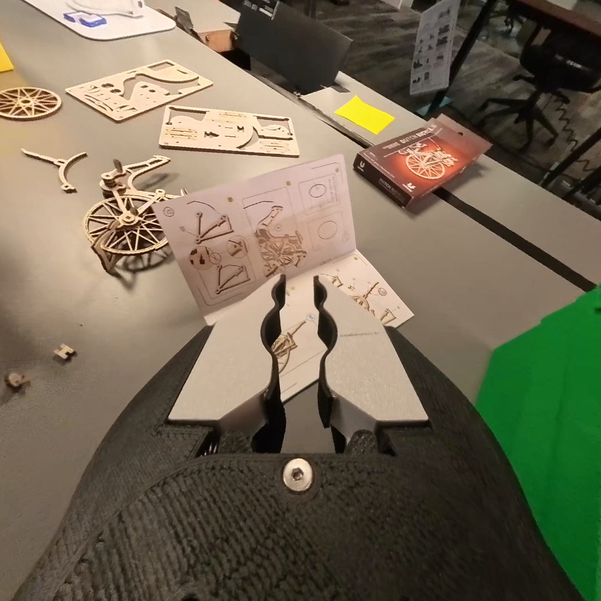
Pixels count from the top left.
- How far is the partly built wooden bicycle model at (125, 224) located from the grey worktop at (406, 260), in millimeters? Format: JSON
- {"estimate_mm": 265}
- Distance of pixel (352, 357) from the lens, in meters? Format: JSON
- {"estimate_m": 0.08}
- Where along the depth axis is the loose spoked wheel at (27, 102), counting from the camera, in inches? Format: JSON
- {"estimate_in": 11}
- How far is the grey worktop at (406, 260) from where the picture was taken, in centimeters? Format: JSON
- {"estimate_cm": 27}
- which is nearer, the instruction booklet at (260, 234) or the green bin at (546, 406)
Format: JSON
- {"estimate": "green bin"}
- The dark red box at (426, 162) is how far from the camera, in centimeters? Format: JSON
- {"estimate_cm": 33}
